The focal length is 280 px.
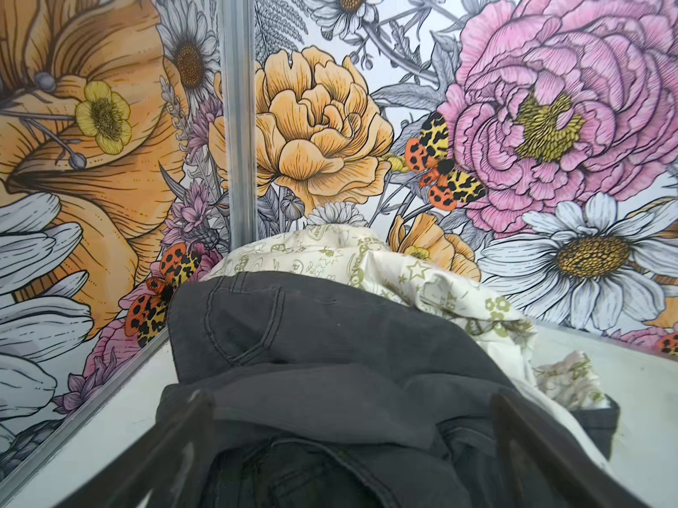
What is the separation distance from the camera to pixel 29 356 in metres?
0.292

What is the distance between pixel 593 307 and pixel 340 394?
563 mm

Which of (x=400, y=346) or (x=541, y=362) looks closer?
(x=400, y=346)

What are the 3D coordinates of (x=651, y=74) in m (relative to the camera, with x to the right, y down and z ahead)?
(0.414, -0.222, 0.350)

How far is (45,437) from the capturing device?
0.329 m

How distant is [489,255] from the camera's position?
514 mm

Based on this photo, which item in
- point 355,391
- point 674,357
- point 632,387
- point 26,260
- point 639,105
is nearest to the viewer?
point 355,391

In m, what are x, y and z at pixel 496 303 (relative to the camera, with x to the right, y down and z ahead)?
(0.175, 0.051, 0.309)

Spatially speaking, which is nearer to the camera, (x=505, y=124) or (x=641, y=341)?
(x=505, y=124)

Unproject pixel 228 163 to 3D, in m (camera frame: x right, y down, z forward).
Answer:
(-0.198, -0.153, 0.521)

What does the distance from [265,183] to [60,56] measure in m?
0.331

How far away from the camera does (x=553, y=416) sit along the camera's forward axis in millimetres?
230

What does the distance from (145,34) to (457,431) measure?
19.27 inches

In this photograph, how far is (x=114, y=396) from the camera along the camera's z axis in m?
0.328

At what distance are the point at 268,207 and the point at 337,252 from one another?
245 mm

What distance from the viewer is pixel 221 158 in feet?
1.652

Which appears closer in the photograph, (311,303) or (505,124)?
(311,303)

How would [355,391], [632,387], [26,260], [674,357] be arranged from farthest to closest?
[674,357]
[632,387]
[26,260]
[355,391]

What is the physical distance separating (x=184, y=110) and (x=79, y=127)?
14.2 centimetres

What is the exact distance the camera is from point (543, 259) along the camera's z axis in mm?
490

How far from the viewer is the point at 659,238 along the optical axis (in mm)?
428

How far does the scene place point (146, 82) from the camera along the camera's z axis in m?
0.337

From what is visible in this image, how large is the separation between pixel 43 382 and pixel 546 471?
0.434 meters
